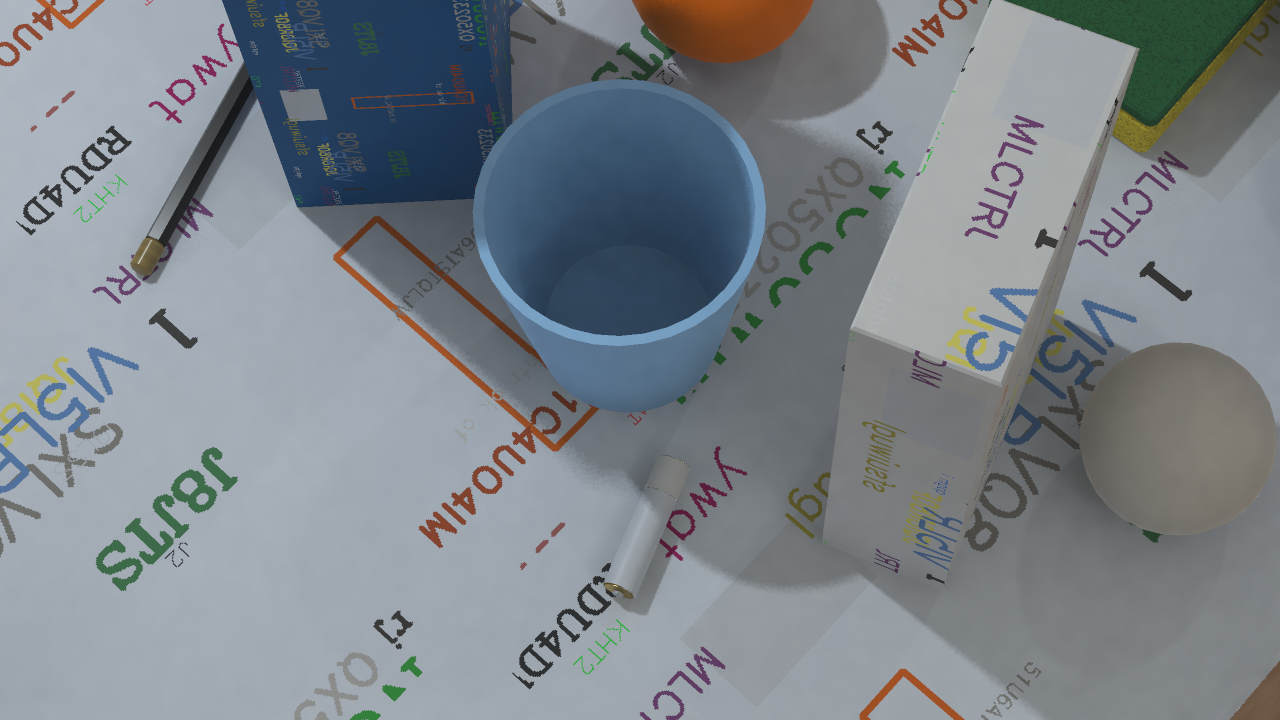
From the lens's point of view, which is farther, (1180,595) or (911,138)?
(911,138)

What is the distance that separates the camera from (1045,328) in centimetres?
76.8

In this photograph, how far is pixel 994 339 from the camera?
0.606 metres

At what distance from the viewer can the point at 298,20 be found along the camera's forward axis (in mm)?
702

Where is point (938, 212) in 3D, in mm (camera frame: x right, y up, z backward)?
(73, 36, -618)

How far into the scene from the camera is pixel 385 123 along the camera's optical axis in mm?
762

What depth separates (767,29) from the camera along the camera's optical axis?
31.26 inches

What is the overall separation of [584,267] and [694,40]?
3.11 inches

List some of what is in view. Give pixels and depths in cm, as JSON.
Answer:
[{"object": "box", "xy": [969, 287], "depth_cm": 61.1}, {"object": "ball", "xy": [1178, 438], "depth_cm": 72.0}]

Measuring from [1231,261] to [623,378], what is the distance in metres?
0.203

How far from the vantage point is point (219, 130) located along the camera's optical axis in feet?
2.684

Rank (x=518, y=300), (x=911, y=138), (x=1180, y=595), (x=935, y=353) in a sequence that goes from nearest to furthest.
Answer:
1. (x=935, y=353)
2. (x=518, y=300)
3. (x=1180, y=595)
4. (x=911, y=138)

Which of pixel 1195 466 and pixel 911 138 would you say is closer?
pixel 1195 466

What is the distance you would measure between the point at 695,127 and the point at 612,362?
7.3 centimetres

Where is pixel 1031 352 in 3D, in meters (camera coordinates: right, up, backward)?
(0.111, 0.002, -0.722)

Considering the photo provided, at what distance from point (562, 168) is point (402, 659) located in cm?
15.4

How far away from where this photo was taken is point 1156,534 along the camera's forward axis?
76.7 cm

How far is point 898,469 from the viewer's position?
2.238ft
